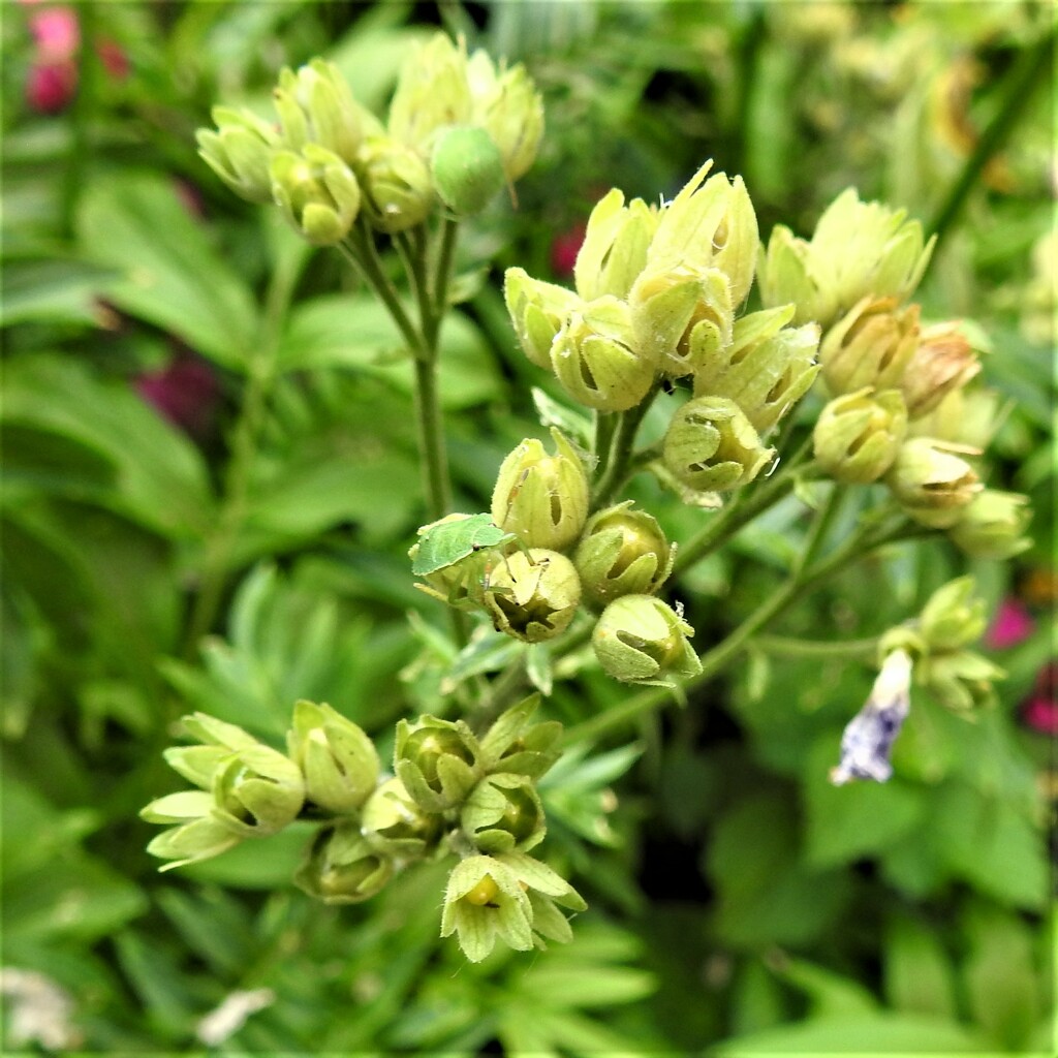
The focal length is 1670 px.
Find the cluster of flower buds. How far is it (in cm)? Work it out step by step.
Location: (385, 811)
Endpoints: (169, 764), (582, 900)
Span in the image = sqrt((582 - 169)**2 + (900 - 764)**2) = 435 px
True span ~ 3.7 cm
Distance from the camera = focal length * true span / span in the image = 1670 * 3.7 / 435 = 14.2 cm
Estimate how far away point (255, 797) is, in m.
0.140
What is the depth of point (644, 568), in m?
0.134
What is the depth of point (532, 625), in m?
0.132
